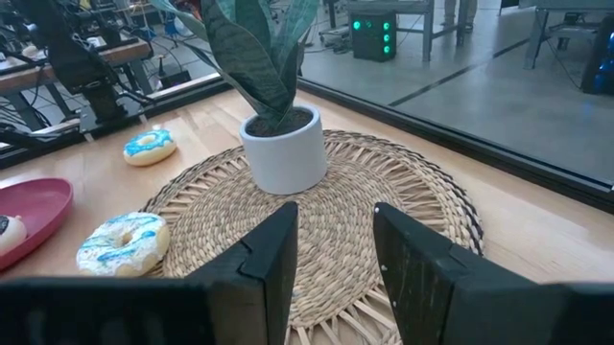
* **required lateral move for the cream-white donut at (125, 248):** left
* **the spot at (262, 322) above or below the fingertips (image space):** below
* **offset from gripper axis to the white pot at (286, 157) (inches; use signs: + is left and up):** [1.3, -2.0]
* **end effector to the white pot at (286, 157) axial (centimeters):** 22.8
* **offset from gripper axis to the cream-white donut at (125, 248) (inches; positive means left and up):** [7.2, -4.6]
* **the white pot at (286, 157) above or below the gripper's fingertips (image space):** above
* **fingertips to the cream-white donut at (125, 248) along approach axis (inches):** 5.9
